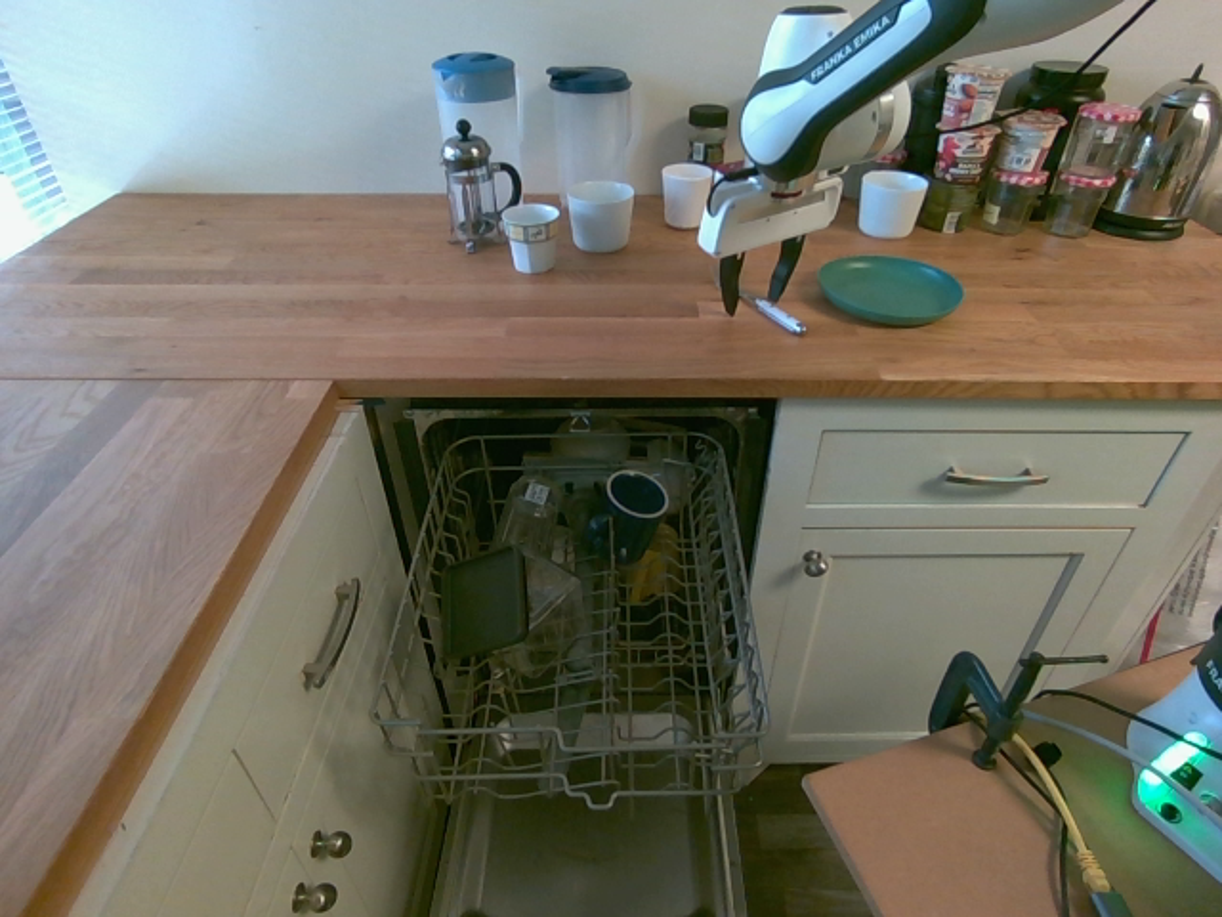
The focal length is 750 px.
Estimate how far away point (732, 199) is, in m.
0.844
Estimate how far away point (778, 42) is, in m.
0.769
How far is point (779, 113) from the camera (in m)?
0.687
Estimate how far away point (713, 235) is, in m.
0.868
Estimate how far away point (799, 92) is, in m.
0.670
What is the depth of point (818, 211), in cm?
93.3
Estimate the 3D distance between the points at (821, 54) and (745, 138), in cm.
10.4
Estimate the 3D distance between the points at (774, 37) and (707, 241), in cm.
21.5
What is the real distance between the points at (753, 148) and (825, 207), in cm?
25.1
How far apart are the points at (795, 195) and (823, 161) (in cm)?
15.4
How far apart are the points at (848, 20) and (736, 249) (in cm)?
25.3
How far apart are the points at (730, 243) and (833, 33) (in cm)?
23.2
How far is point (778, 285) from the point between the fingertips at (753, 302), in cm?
4.2
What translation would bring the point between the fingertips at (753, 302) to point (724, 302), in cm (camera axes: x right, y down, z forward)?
-4.2, 0.6, -2.7
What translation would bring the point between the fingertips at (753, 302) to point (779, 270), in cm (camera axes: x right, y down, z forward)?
3.4, -4.1, -0.7
